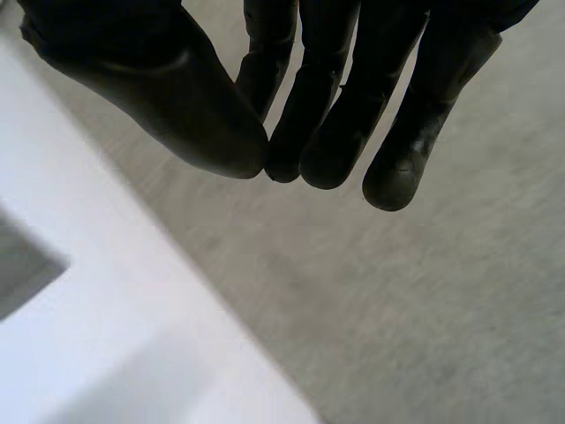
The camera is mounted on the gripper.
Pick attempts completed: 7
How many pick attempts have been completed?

7 pick attempts have been completed.

What distance is pixel (215, 368) from the camera at? Report lengths in inches. Tell me briefly.

Roughly 23.5 in.

Taking 20 in as the threshold, is pixel (491, 307) beyond it from the camera?

yes

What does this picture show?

Black robotic or gloved fingers reach in from the top over a plain grey surface, with a blurry white object on the left.

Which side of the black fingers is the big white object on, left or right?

The white object is to the lower left of the black fingers.

How far away from the viewer does the floor @ (424, 309) sit? Report lengths in inches. Answer in a sentence.

The floor @ (424, 309) sits about 25.7 in away.

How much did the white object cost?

The photo can't tell me what it cost.

